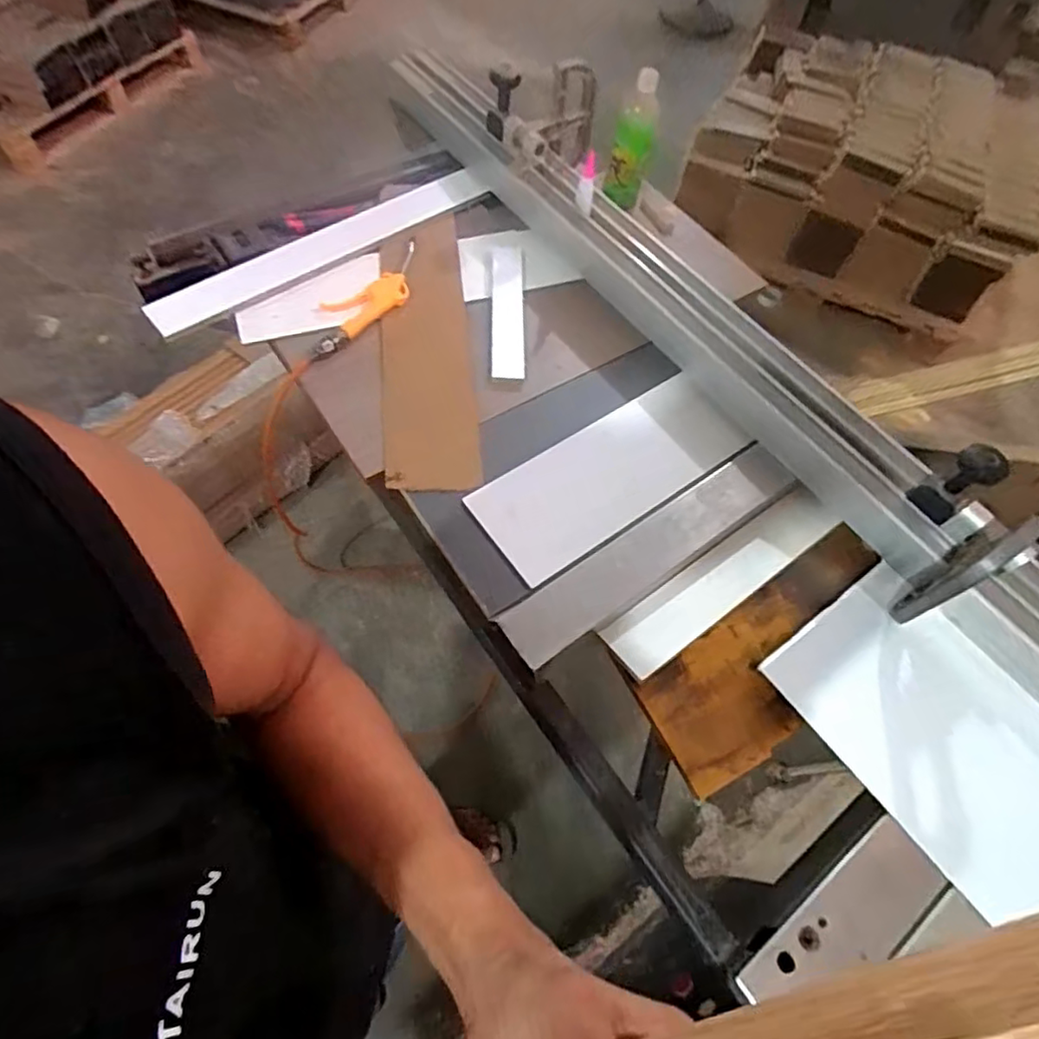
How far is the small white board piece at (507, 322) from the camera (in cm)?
94.2
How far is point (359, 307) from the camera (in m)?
0.904
